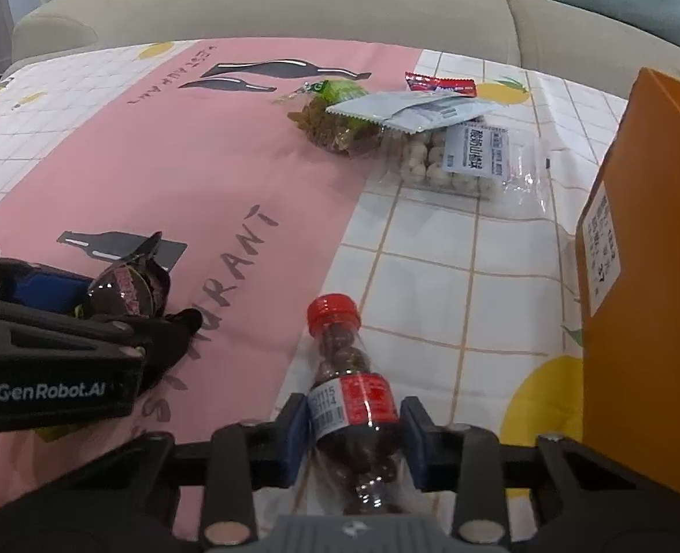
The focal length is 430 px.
Quick one: depth of pixel (87, 51) in centimetres? Digits only.
60.4

Quick one: depth of pixel (229, 90) in centimetres? Digits only.
37.8

Quick one: depth of pixel (677, 440) in centimetres? Digits only.
8.8

Quick one: depth of pixel (184, 152) in centimetres? Digits only.
30.4

Quick one: depth of pixel (192, 398) in centimetres? Digits only.
17.3

Quick one: depth of pixel (287, 197) in centimetres? Digits only.
26.2

What depth would a depth sensor at the camera report for pixel (81, 129) in centimetres? Digits only.
35.2

